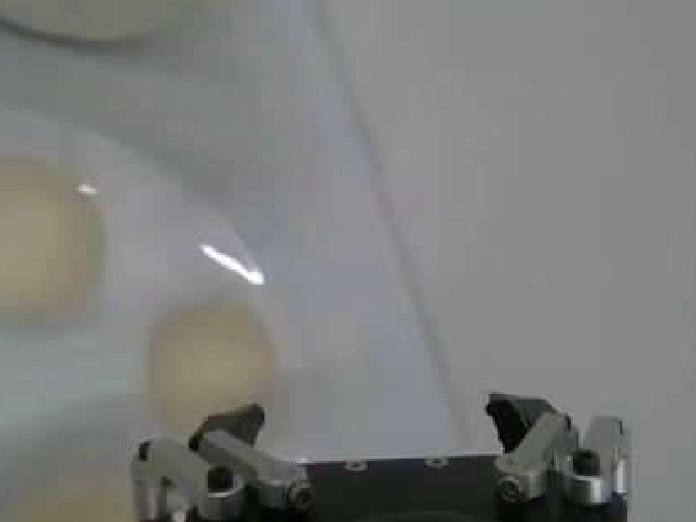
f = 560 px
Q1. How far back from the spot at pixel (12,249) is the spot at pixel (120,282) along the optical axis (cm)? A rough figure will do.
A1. 4cm

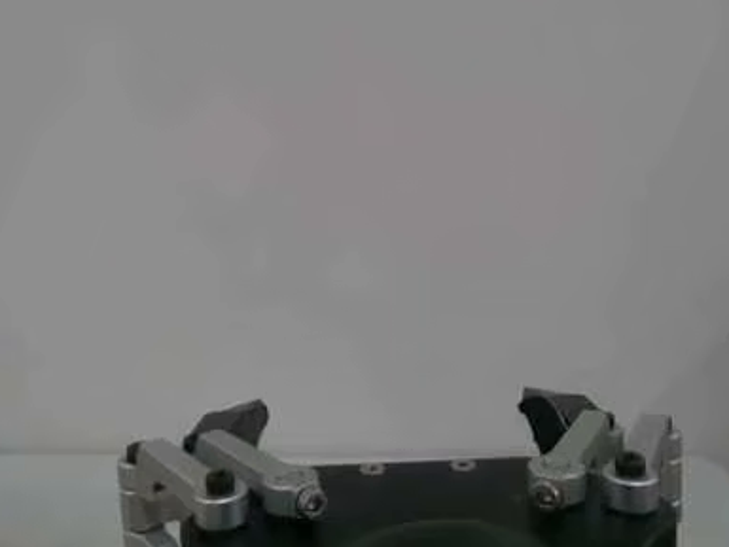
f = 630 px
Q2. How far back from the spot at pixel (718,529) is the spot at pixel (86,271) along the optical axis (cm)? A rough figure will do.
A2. 13cm

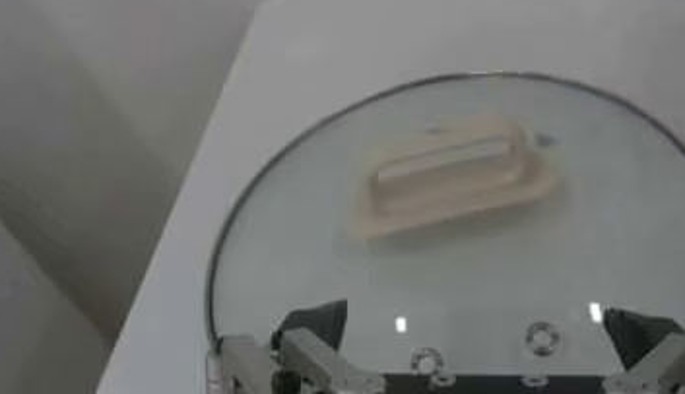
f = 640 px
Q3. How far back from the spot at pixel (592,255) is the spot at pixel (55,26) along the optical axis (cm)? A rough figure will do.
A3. 36cm

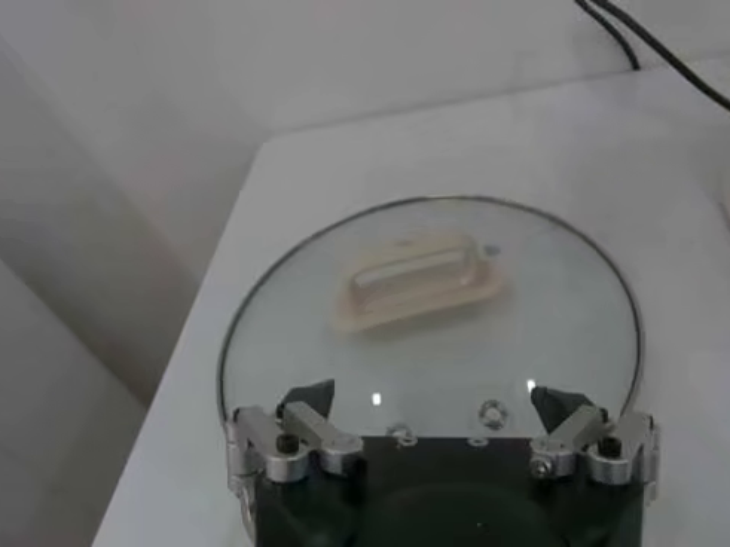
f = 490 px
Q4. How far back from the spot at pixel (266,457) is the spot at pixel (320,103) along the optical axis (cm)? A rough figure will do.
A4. 43cm

